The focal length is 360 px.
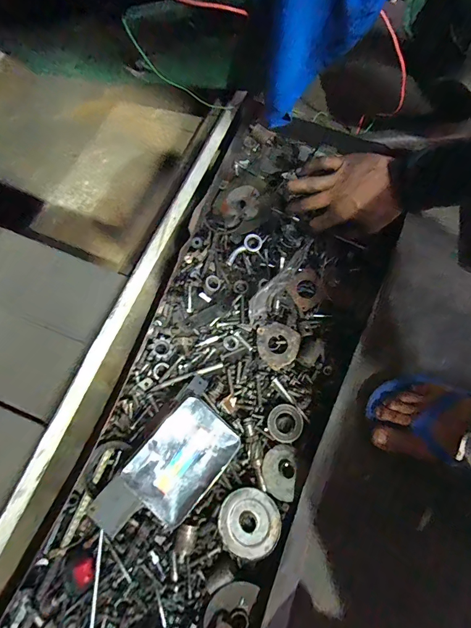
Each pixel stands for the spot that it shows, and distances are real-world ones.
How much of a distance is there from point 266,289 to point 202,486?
10.42 inches

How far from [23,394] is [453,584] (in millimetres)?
599

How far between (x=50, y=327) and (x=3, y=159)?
413 mm

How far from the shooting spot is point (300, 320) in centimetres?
52.6

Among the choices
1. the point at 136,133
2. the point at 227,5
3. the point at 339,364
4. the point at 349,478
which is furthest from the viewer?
the point at 136,133

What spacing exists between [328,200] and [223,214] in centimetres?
18.6

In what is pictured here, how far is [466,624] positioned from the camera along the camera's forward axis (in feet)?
1.578

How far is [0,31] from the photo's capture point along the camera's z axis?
0.510 meters

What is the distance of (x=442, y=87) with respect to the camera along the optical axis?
584 mm

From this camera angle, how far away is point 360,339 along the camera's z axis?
1.728ft

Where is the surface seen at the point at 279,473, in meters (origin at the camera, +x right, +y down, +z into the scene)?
(0.056, 0.195, 0.458)

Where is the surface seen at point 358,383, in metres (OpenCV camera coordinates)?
(0.176, 0.097, 0.510)

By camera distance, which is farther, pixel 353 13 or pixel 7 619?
pixel 7 619

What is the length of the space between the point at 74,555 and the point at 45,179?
0.563 meters

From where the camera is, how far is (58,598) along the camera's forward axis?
0.435 meters

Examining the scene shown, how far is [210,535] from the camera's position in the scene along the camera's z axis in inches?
17.98

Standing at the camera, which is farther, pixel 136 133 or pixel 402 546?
pixel 136 133

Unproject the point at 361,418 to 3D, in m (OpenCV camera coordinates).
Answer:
(0.178, 0.145, 0.507)

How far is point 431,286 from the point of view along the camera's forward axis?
1.804 feet

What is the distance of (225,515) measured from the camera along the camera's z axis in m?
0.458

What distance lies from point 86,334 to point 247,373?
0.216 meters

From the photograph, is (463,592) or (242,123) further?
(242,123)

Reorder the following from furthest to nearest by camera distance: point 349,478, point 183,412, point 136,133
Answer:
point 136,133
point 349,478
point 183,412
